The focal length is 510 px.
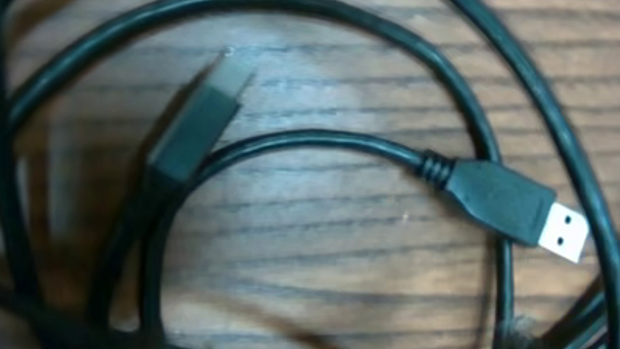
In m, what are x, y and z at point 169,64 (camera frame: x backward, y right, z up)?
(-0.114, -0.031, 0.024)

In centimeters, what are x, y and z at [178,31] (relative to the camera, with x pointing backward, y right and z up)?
(-11.4, -2.9, 3.2)

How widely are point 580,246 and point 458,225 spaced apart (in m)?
0.038

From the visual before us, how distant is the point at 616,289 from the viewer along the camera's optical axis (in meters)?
0.143

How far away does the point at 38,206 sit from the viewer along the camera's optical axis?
0.360ft

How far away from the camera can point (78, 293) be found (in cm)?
11.3

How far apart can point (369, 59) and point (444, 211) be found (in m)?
0.045

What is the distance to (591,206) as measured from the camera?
0.142 meters

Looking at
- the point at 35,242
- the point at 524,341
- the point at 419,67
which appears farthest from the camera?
the point at 419,67

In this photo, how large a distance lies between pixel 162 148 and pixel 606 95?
12.7cm

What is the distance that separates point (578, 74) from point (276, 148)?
0.092 metres

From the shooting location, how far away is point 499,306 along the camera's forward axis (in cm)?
13.9

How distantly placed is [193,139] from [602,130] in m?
0.118

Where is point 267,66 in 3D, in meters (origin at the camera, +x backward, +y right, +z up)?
(-0.120, -0.010, 0.025)

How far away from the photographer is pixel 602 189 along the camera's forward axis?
14.8 centimetres

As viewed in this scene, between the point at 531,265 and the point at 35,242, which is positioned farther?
the point at 531,265

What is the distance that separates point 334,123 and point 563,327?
0.094m

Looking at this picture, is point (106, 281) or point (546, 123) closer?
point (106, 281)

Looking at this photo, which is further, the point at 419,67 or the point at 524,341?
the point at 419,67

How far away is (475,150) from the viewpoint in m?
0.136

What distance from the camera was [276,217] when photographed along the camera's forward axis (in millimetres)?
123

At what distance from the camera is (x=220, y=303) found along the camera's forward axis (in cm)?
12.1

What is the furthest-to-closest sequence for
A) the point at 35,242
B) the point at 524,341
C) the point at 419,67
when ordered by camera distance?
the point at 419,67, the point at 35,242, the point at 524,341
